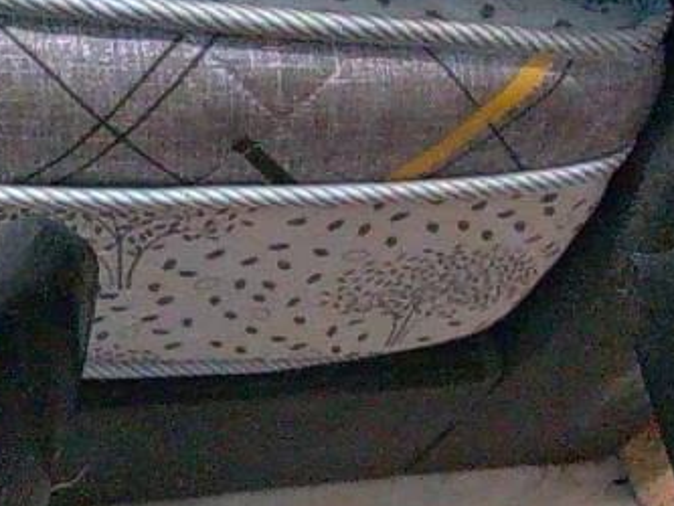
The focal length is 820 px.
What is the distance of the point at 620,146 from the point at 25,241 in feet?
1.03

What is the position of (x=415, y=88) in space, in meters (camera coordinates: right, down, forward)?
(0.028, -0.059, 0.297)

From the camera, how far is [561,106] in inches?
12.83

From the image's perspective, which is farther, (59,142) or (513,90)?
(513,90)

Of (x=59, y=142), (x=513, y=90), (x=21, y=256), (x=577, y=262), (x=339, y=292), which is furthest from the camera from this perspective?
(x=577, y=262)

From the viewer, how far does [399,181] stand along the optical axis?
32.6cm

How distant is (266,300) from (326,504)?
12.13 inches

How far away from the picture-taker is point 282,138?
0.29m

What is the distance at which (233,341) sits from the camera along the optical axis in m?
0.40

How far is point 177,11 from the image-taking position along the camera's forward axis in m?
0.26

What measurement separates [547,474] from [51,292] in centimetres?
67.2

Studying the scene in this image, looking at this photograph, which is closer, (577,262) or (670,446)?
(670,446)

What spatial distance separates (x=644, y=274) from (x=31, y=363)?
0.07 meters

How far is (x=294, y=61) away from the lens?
0.907 feet

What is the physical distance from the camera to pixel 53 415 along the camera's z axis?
8.7 cm

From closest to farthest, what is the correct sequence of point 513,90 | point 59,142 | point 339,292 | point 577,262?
point 59,142 → point 513,90 → point 339,292 → point 577,262

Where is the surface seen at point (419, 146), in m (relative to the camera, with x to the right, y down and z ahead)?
(0.031, -0.040, 0.316)

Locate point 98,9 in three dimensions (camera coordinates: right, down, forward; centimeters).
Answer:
(-7.4, -7.5, 24.9)

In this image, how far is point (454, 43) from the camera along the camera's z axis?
293mm

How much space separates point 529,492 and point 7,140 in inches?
21.65

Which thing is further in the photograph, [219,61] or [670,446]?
[219,61]

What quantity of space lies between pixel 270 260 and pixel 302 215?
31mm

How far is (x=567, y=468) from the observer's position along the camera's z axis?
707 mm
